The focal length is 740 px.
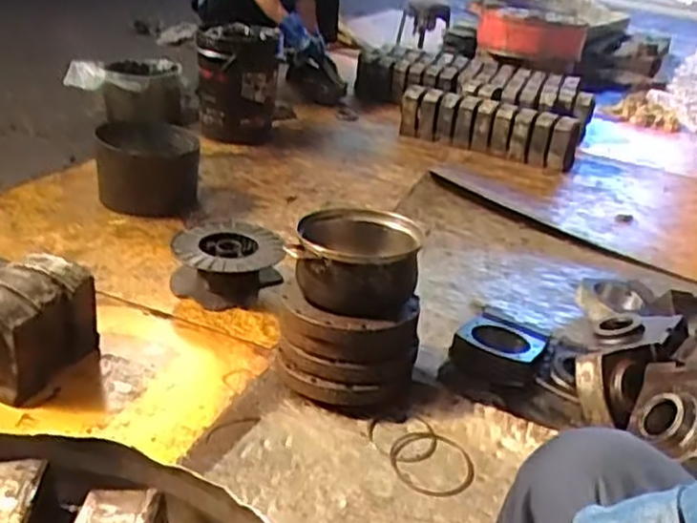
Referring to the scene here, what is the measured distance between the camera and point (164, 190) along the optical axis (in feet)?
6.546

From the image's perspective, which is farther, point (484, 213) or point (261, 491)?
point (484, 213)

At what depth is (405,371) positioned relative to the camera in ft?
4.349

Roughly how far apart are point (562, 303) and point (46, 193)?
1.512 metres

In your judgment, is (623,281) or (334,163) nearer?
(623,281)

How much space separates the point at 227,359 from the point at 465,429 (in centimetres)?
49.1

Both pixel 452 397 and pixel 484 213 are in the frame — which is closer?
pixel 452 397

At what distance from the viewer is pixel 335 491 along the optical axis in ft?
3.815

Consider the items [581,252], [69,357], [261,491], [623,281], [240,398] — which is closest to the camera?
[261,491]

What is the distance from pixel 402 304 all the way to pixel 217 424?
38.4cm

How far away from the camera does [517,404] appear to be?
1.424m

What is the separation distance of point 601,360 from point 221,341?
0.757m

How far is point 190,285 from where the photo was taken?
1690 millimetres

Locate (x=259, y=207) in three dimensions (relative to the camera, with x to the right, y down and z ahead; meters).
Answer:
(-0.273, -0.165, 2.262)

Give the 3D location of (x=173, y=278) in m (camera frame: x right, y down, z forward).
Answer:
(-0.411, 0.039, 1.736)

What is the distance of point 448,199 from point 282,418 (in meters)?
1.131

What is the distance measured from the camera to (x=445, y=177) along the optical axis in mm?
2370

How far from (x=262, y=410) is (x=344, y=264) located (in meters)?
0.297

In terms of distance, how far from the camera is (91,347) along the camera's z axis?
151.8 cm

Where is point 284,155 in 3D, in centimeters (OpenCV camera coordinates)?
(-23.5, -38.8, 269.5)

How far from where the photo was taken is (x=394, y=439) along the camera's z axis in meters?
1.286

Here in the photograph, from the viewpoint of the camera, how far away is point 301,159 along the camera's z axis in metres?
2.675

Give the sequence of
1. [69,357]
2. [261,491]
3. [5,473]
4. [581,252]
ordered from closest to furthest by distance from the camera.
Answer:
1. [5,473]
2. [261,491]
3. [69,357]
4. [581,252]
